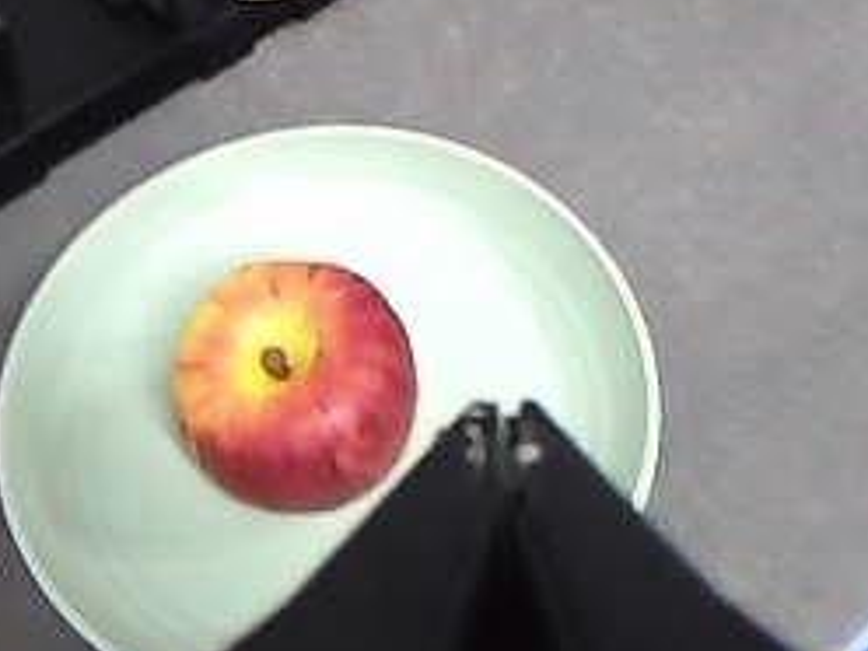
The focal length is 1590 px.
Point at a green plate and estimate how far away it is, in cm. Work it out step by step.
Position in the image: (152, 561)
Edges: (0, 493), (606, 255)
Span in pixels = √((606 - 0)² + (493 - 255)²) = 651 px
Real span ≈ 20.1 cm
Distance from the camera = focal length · real span / span in pixels = 1590 · 20.1 / 651 = 49.1 cm
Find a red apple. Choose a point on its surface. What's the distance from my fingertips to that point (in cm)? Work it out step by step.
Where the fingertips would meet: pixel (501, 456), depth ≈ 13.3 cm
Red apple: pixel (292, 369), depth ≈ 45.5 cm
Forward = object depth - fingertip depth = 45.5 - 13.3 = 32.2 cm
Right of the fingertips ≈ -6.0 cm
Down from the fingertips ≈ 4.0 cm
Distance = √(forward² + right² + down²) = √(32.2² + (-6.0)² + 4.0²) = 33.0 cm
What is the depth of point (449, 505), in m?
0.109
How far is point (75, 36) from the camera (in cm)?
58.8
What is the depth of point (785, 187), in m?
0.572
